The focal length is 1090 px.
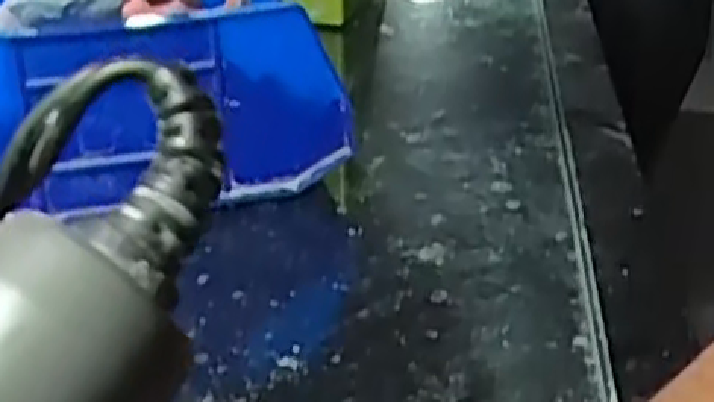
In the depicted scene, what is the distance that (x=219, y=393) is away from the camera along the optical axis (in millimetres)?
356

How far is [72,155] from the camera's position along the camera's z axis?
17.98 inches

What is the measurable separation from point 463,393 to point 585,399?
0.039 m

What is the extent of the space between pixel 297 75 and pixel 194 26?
0.049 m

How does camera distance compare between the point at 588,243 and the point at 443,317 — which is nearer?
the point at 443,317

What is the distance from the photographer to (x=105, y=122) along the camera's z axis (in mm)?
454

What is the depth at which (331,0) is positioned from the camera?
2.459 ft

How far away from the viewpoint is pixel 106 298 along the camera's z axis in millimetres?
104

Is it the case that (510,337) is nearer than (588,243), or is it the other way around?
(510,337)

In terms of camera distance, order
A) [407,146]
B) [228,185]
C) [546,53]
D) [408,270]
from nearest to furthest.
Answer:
1. [408,270]
2. [228,185]
3. [407,146]
4. [546,53]

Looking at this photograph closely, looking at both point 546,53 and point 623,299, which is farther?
point 546,53

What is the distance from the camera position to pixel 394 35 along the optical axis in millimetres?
750

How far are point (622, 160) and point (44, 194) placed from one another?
0.264 metres

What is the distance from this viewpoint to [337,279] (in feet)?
1.387

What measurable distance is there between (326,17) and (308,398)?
46.4cm

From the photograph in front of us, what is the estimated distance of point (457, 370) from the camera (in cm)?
36.4

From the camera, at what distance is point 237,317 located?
39.9 centimetres

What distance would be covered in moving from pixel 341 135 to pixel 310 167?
2.1 centimetres

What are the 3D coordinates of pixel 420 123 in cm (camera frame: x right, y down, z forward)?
(3.3, -4.0, 56.0)

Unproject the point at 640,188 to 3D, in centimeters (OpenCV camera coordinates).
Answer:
(13.1, -0.6, 50.6)

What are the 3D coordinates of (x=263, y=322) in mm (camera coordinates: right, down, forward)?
(-34, 44, 396)

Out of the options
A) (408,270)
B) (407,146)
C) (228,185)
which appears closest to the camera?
(408,270)

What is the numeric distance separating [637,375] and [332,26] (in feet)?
1.492
